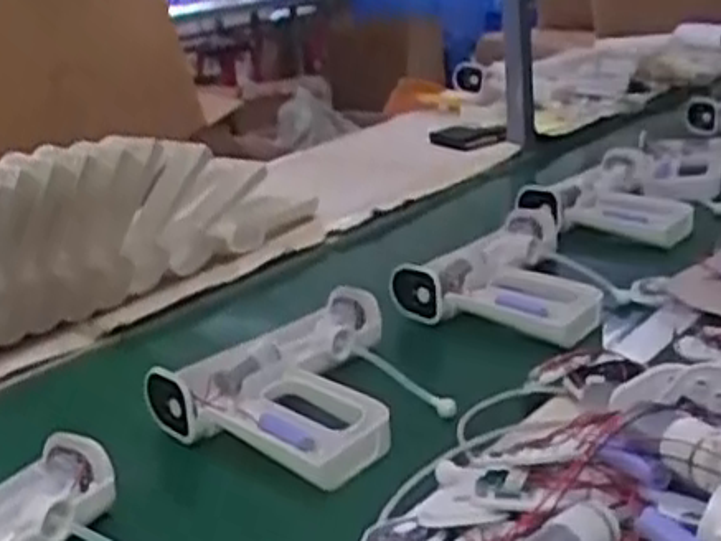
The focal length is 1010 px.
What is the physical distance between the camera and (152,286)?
106.4cm

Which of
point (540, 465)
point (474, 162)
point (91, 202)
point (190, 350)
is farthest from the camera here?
point (474, 162)

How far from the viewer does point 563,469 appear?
0.529 metres

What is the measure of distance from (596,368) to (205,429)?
286mm

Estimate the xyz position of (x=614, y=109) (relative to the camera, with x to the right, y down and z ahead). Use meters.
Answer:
(0.416, -0.263, 1.657)

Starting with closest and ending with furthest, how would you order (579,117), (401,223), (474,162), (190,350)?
1. (190,350)
2. (401,223)
3. (474,162)
4. (579,117)

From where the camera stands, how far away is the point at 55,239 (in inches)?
40.52

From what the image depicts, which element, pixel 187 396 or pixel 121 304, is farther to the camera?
pixel 121 304

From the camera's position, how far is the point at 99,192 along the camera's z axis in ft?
3.403

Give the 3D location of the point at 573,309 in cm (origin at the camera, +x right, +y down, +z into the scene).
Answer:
(18.0, 3.3, 85.3)

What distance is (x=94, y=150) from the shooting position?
1010 millimetres

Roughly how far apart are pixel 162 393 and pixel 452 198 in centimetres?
70.2

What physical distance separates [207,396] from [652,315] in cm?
37.9

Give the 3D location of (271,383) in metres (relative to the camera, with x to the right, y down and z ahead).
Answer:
(-0.069, 0.087, 0.778)

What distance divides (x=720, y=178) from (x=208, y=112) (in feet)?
5.206

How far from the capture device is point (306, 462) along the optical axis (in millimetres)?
666

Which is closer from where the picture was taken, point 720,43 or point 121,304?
point 121,304

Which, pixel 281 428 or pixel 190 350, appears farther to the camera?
pixel 190 350

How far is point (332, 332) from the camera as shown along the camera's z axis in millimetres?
835

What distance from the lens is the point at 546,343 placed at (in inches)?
35.16

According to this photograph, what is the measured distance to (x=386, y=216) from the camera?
129.0 cm

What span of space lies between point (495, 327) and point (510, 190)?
0.551 m

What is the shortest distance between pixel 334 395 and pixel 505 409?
4.97 inches
